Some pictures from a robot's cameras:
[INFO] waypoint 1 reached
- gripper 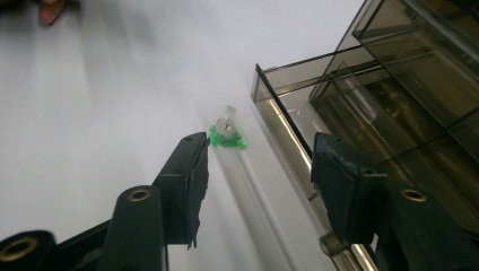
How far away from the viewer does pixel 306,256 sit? It's 6.0 inches away.
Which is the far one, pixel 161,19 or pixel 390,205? Pixel 161,19 is the more distant one.
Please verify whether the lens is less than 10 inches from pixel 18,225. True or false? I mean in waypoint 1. true
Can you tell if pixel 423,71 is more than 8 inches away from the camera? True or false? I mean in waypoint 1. false
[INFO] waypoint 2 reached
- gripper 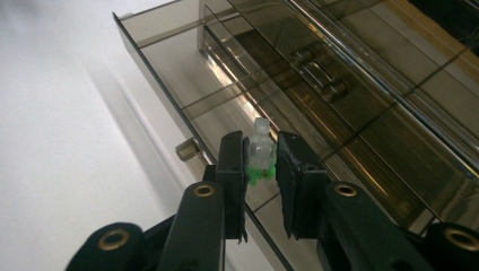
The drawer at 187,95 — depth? Approximately 8.3 inches.
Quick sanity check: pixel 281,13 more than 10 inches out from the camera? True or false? false
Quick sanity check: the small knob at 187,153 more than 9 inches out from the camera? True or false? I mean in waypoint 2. false
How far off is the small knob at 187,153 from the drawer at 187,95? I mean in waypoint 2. Straight line: 3.5 inches.
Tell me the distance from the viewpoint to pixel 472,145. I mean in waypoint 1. The camera is 4.6 inches from pixel 472,145.
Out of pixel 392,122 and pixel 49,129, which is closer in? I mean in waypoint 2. Pixel 392,122, I think.
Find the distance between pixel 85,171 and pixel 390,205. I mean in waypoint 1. ~6.7 inches
